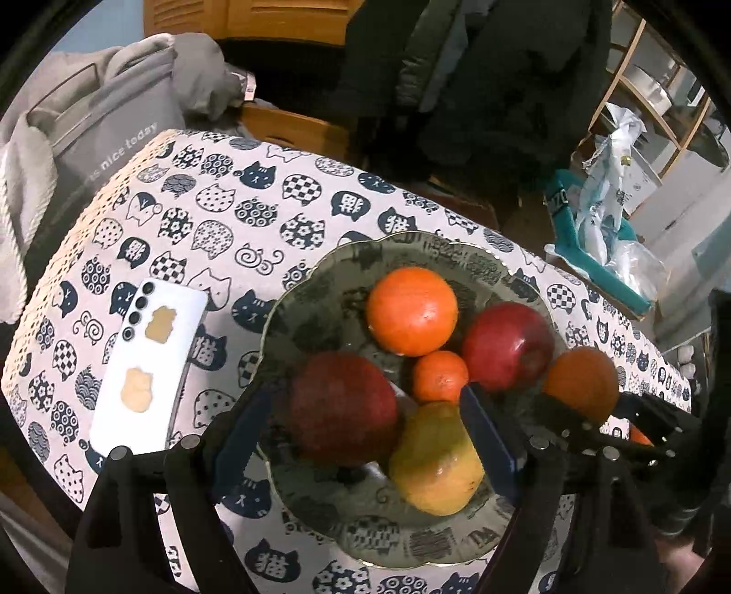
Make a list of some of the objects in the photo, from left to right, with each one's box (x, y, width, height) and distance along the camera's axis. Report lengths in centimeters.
white smartphone: [90, 278, 118, 178], 15.1 cm
red apple: [289, 352, 111, 115], 14.0 cm
yellow mango: [389, 402, 95, 114], 13.2 cm
red apple: [462, 302, 92, 90], 17.0 cm
teal plastic basket: [545, 170, 107, 147], 38.7 cm

